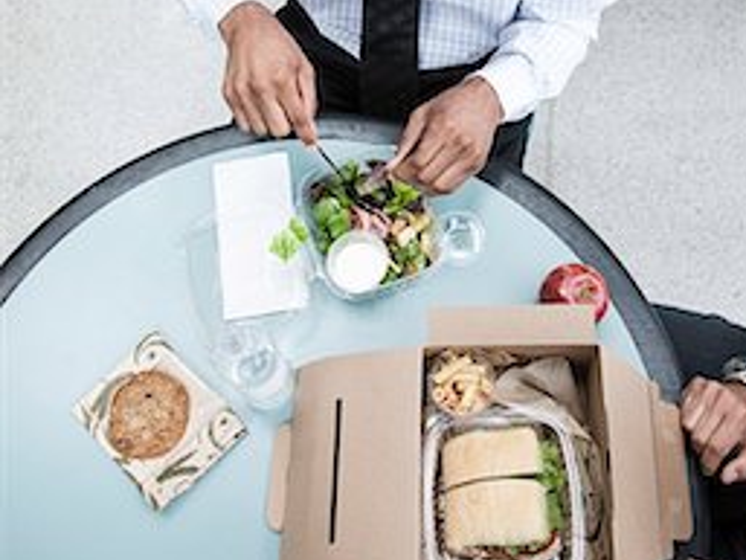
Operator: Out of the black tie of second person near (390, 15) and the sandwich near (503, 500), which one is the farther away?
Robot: The black tie of second person.
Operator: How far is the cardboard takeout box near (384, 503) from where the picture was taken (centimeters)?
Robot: 153.1 cm.
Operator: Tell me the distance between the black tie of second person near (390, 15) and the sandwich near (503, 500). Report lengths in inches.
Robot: 27.0 in.
